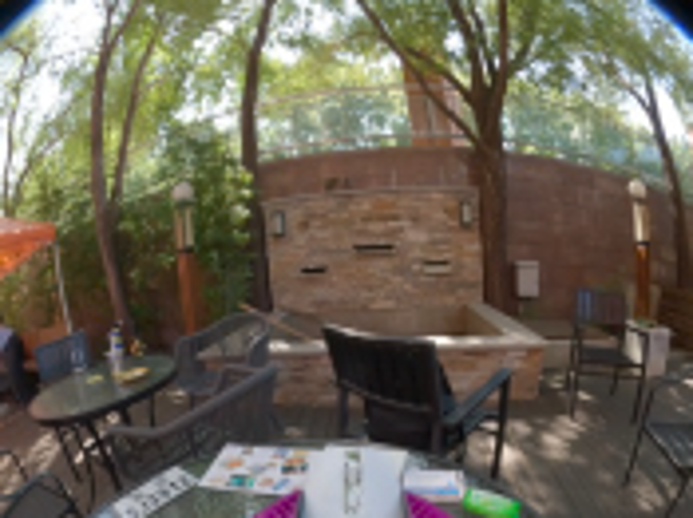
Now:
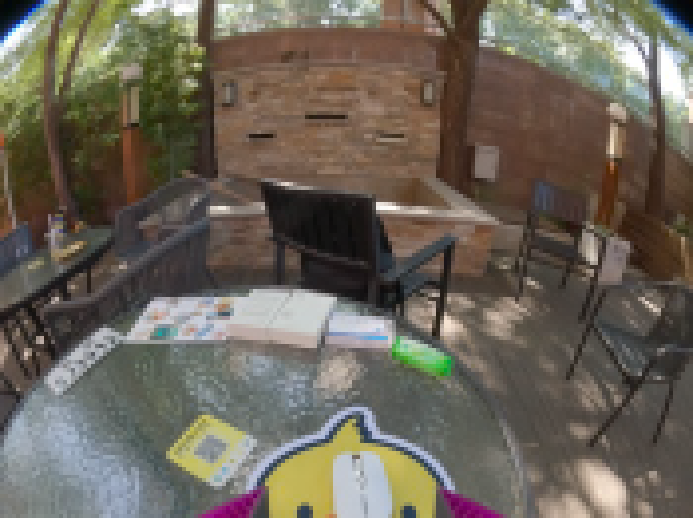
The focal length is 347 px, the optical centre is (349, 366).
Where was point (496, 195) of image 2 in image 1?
[540, 311]
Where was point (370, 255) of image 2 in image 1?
[432, 399]
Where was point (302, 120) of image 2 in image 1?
[352, 253]
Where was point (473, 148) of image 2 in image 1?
[514, 265]
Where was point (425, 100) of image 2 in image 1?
[464, 222]
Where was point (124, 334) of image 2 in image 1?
[199, 477]
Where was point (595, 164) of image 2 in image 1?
[627, 253]
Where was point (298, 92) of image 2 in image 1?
[345, 223]
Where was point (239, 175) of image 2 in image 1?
[294, 310]
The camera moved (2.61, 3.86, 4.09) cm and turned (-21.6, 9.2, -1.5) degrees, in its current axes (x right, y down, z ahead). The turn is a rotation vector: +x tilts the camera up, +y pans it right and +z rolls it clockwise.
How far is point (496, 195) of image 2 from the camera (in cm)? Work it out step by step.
Same point in image 1: (540, 311)
Lens distortion: too large to triangulate
Estimated depth ≈ 382.2 cm
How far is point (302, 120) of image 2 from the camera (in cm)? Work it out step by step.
Same point in image 1: (352, 253)
Lens distortion: too large to triangulate
Estimated depth ≈ 317.1 cm
